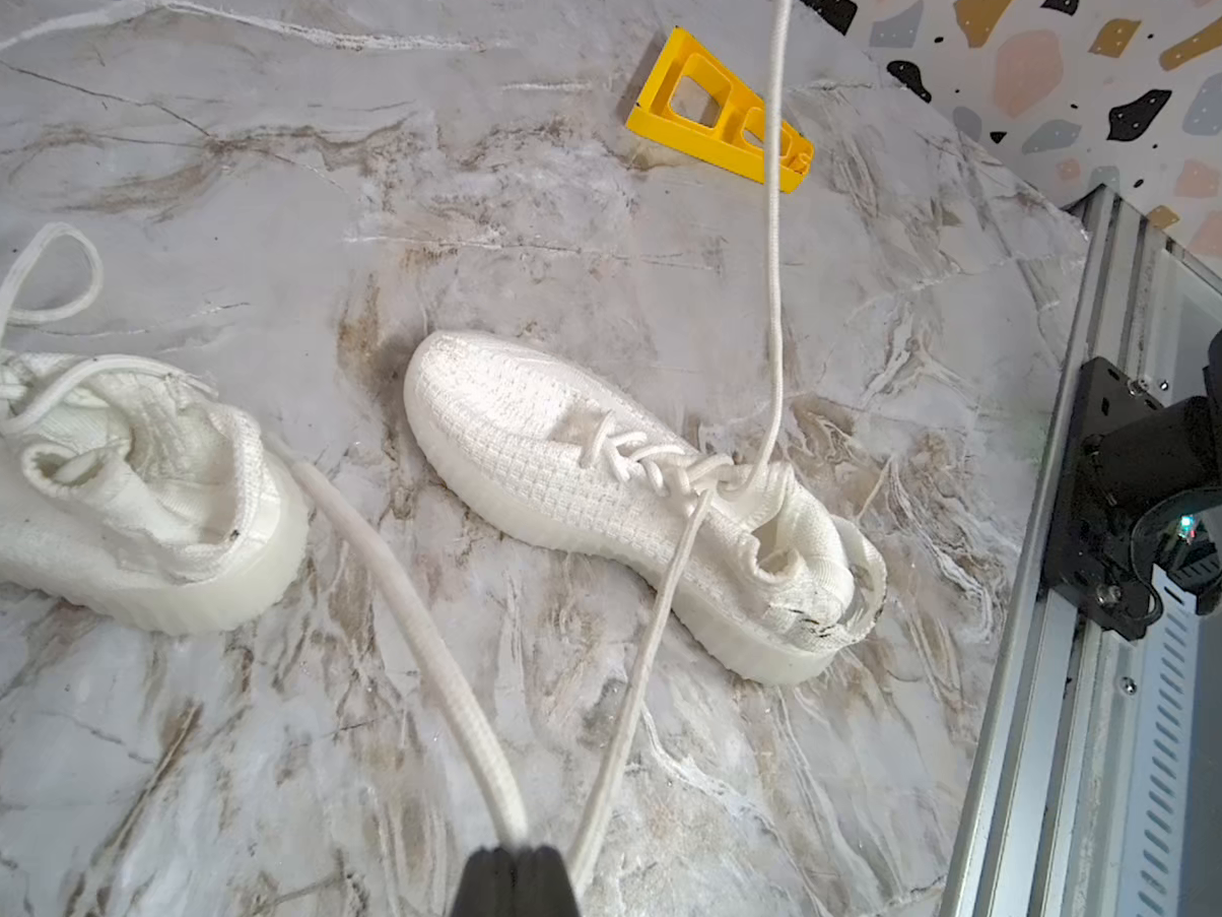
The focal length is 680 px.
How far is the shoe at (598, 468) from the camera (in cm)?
29.1
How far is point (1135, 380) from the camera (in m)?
0.51
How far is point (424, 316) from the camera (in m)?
0.36
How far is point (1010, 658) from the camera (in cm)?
39.6
